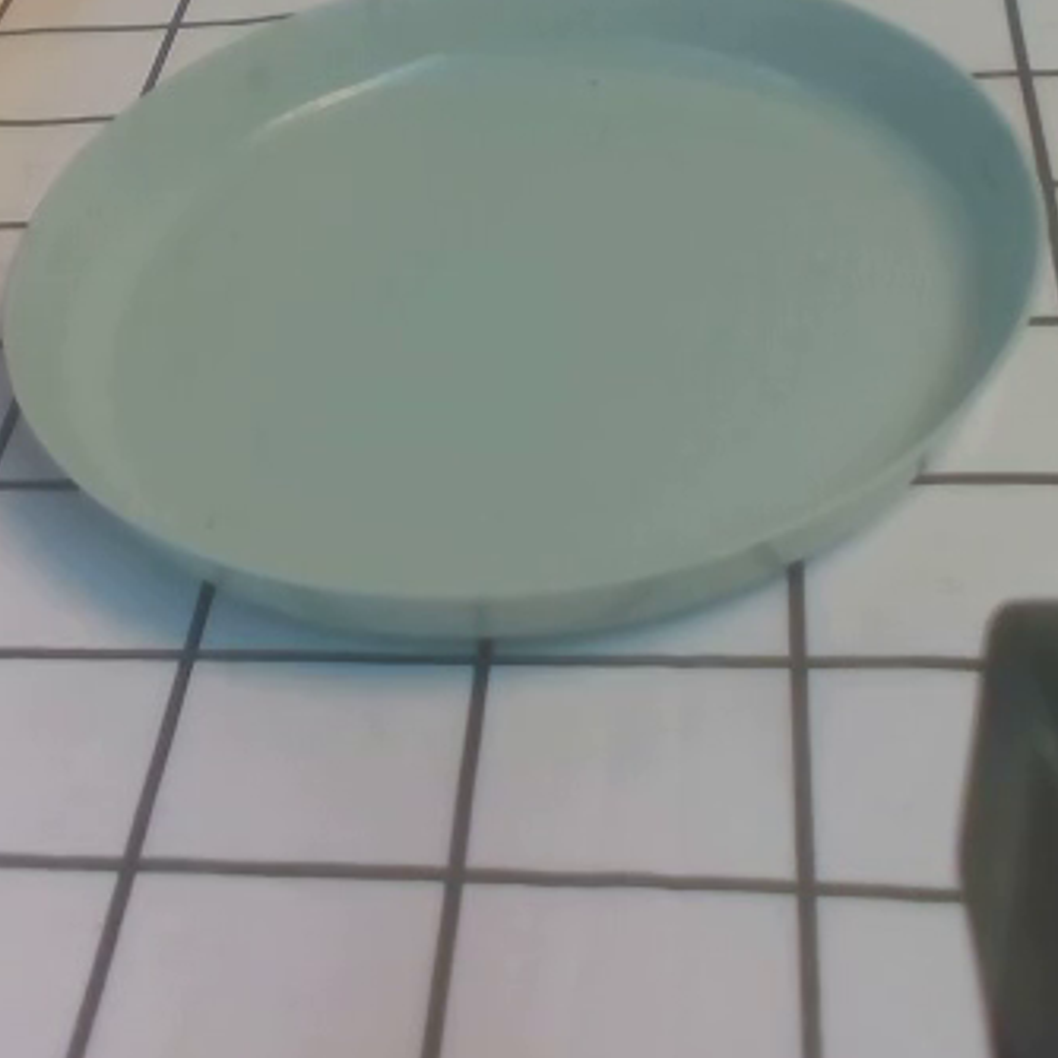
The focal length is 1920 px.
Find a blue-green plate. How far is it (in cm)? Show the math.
Location: (505, 302)
Edges: (7, 351), (1041, 248)
Size in pixels = √((1041 - 7)² + (351 - 248)²) = 1039 px
Actual size ≈ 18.7 cm
Distance = focal length · actual size / size in pixels = 1920 · 18.7 / 1039 = 34.6 cm
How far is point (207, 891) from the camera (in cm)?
27.8
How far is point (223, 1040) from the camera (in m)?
0.260
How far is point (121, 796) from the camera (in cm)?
29.4
